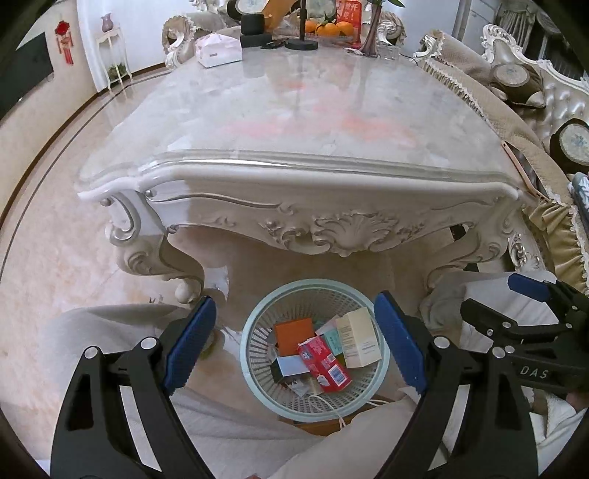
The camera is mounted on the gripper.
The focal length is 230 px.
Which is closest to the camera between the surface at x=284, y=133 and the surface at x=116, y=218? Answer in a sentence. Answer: Weighing the surface at x=284, y=133 against the surface at x=116, y=218 for camera distance, the nearer is the surface at x=284, y=133.
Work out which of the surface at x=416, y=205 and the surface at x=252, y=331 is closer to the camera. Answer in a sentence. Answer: Weighing the surface at x=416, y=205 against the surface at x=252, y=331 for camera distance, the nearer is the surface at x=416, y=205.
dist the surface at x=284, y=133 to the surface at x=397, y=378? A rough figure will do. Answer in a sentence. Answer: The distance from the surface at x=284, y=133 to the surface at x=397, y=378 is 64 cm.
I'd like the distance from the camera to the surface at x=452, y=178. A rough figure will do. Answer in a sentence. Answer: Measured from the camera, the surface at x=452, y=178 is 20 cm away.
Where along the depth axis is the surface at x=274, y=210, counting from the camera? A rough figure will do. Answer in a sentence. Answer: Relative to the camera, the surface at x=274, y=210 sits at a depth of 28 cm.
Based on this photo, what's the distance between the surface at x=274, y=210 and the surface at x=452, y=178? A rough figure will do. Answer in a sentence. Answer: Measured in 3D, the distance from the surface at x=274, y=210 to the surface at x=452, y=178 is 22 cm.
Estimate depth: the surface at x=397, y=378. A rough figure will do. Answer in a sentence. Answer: The depth of the surface at x=397, y=378 is 50 cm.
